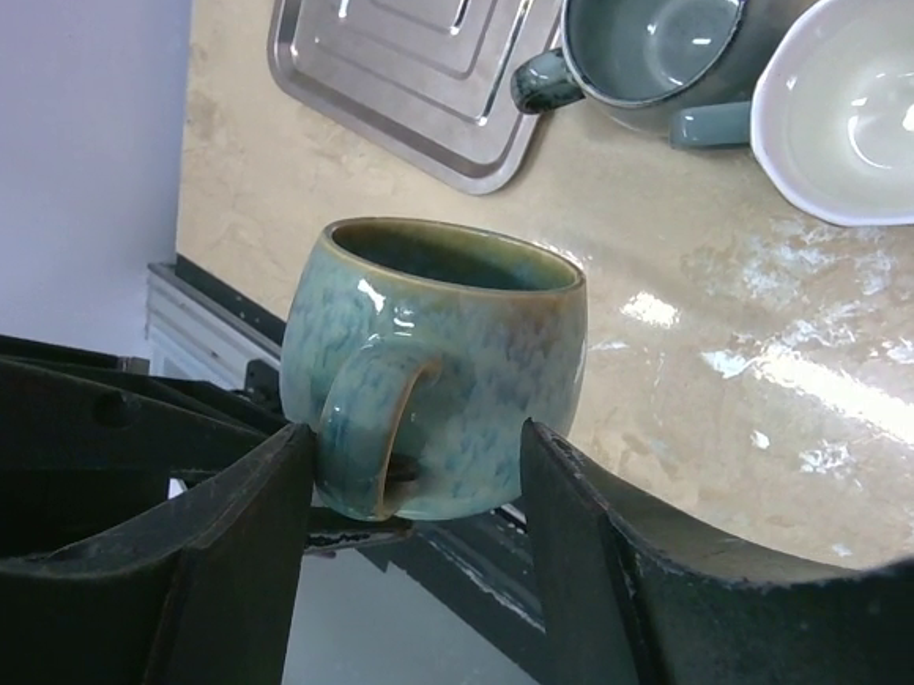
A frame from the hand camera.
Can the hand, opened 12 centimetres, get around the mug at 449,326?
yes
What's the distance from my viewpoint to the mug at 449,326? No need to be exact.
About 6 inches from the camera.
